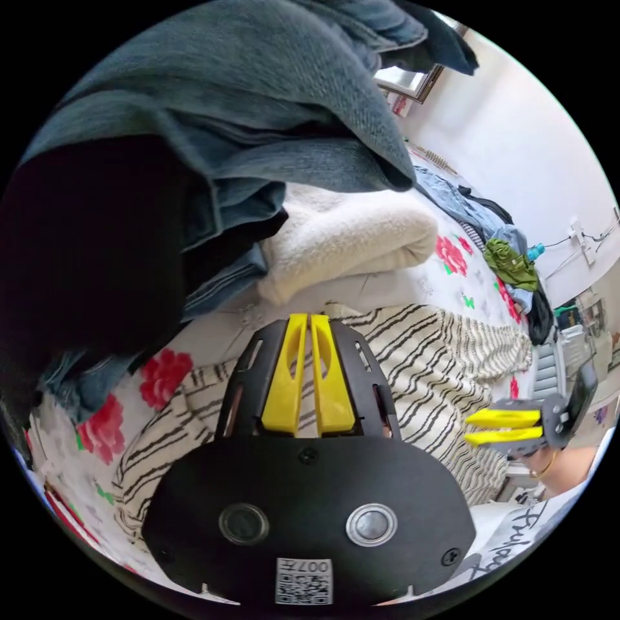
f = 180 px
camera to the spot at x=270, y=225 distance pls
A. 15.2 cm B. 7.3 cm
A
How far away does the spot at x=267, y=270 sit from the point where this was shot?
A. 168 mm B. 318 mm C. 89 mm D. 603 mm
A
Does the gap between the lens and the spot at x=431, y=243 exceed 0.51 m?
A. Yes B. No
B
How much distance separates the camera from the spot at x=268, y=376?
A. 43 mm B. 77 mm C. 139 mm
B
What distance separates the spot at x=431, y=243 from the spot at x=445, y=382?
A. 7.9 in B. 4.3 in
A
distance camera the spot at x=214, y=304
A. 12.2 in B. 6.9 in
B
